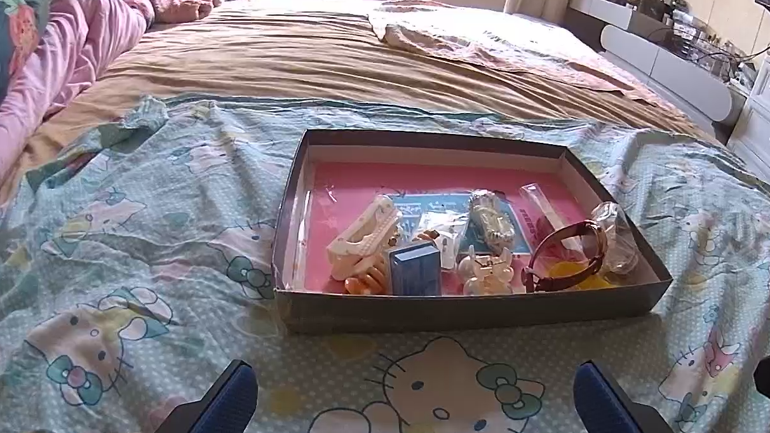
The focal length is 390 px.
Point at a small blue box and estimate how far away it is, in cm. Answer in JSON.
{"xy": [414, 267], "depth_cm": 24.0}
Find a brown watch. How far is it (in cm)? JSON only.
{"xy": [567, 254], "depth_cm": 31.3}
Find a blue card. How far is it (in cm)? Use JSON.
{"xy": [433, 207], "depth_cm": 35.6}
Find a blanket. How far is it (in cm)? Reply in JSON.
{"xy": [96, 299], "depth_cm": 22.3}
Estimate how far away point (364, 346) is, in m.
0.24
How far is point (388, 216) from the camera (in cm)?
29.5
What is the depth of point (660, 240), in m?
0.37
